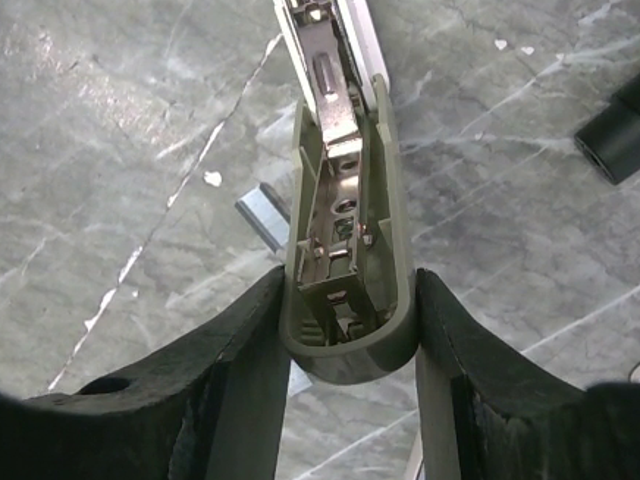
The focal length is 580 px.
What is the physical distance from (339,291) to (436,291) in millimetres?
21

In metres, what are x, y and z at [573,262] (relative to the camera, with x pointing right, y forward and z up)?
(0.108, 0.240, -0.010)

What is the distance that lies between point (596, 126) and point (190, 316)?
0.181m

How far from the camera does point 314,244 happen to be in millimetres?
139

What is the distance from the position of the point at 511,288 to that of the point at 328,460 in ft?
0.392

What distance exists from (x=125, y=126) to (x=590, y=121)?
0.180 meters

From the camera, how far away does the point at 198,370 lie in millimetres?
84

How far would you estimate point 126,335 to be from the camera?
10.11 inches

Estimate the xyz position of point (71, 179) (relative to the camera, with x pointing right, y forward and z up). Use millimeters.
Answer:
(-96, 232, 24)

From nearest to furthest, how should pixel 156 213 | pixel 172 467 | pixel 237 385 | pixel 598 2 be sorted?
pixel 172 467
pixel 237 385
pixel 598 2
pixel 156 213

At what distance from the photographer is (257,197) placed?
0.232 metres

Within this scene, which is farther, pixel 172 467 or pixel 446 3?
pixel 446 3

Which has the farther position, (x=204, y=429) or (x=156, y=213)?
(x=156, y=213)

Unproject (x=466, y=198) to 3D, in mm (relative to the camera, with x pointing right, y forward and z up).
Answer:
(59, 230, 17)

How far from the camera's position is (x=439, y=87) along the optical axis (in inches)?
8.44

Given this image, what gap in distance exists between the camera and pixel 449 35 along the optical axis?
207 millimetres

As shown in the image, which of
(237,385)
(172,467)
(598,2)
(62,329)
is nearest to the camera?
(172,467)

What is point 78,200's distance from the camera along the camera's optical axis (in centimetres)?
23.5

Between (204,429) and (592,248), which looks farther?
(592,248)

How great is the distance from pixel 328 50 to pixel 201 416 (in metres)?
0.122

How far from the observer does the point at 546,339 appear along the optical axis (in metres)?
0.254

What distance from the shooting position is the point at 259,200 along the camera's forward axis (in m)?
0.232

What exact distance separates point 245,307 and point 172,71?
0.132 meters
